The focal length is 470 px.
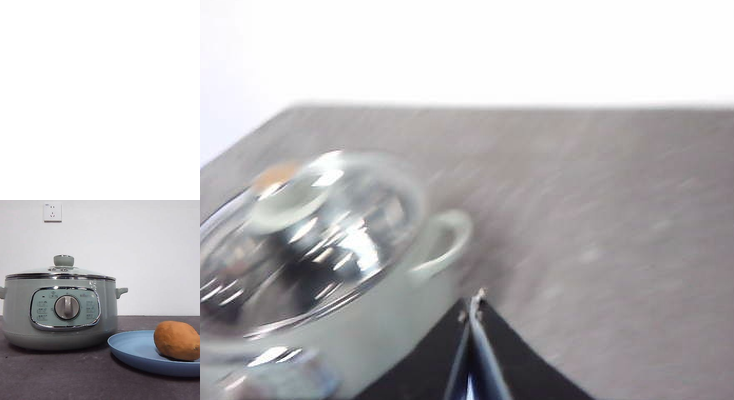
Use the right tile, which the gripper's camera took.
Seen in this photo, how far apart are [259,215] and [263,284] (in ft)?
0.412

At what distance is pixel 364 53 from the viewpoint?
2.939 ft

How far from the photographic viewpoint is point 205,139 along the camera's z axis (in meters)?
1.220

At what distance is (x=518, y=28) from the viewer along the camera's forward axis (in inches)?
29.42

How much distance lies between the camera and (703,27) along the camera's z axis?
639 mm

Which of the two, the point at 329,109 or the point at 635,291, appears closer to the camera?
the point at 635,291

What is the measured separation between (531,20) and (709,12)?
0.791 feet

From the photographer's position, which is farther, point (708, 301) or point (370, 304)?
point (708, 301)

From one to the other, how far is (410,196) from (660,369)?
0.266 m

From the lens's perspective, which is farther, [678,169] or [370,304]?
[678,169]

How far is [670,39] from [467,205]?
0.362 metres

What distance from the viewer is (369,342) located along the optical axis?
1.229 ft

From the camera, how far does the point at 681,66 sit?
68.2cm

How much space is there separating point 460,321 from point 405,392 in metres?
0.032

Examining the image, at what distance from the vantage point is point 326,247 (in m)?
0.522

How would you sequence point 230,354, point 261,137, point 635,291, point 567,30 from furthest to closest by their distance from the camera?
1. point 261,137
2. point 567,30
3. point 635,291
4. point 230,354

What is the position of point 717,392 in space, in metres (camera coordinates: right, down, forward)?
(0.198, 0.152, 0.370)

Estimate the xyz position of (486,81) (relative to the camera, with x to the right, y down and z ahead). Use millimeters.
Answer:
(34, -205, 829)

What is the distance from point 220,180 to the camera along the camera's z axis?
85.0 centimetres

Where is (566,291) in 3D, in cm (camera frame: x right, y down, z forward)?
(10.3, 9.4, 48.6)

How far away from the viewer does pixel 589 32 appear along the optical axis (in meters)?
0.705

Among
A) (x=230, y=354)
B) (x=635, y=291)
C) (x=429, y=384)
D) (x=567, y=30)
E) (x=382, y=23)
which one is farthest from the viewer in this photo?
(x=382, y=23)

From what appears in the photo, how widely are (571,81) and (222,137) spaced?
87.4cm
